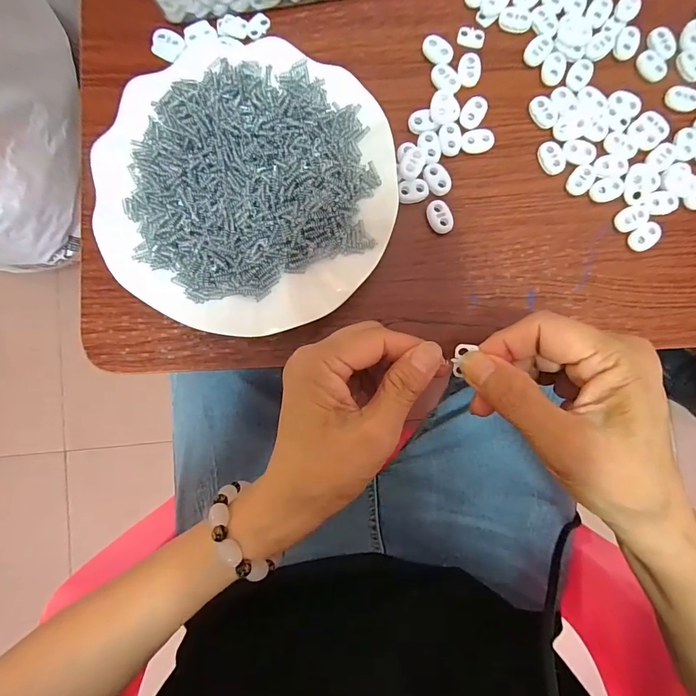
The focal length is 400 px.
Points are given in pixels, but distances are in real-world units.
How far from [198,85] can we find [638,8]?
0.306 meters

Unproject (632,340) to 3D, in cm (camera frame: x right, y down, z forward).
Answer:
(12.8, -0.3, 18.0)

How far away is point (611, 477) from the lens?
17.3cm

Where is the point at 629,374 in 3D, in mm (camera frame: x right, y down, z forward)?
(123, 12, 174)

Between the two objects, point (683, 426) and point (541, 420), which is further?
point (683, 426)

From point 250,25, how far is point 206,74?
6.1 centimetres

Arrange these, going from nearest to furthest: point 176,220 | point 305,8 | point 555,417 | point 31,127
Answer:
point 555,417
point 176,220
point 305,8
point 31,127

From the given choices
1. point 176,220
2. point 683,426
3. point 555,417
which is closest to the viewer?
point 555,417

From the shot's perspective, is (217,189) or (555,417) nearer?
(555,417)

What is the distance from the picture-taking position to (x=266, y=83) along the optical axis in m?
0.256

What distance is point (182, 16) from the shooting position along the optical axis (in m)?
0.276

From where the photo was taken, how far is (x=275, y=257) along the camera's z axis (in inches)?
10.12

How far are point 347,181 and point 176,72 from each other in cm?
13.4

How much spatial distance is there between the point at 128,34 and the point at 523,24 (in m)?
0.288

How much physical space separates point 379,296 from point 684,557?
210 millimetres

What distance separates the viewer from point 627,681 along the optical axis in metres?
0.317

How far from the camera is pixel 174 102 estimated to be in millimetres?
251

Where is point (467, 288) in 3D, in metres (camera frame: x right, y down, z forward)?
(0.082, -0.040, 0.273)

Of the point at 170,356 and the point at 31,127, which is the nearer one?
the point at 170,356

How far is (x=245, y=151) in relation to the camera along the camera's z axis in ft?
0.845

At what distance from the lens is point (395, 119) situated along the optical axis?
283 mm

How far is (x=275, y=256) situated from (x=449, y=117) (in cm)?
15.2

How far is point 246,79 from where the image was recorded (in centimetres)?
25.5
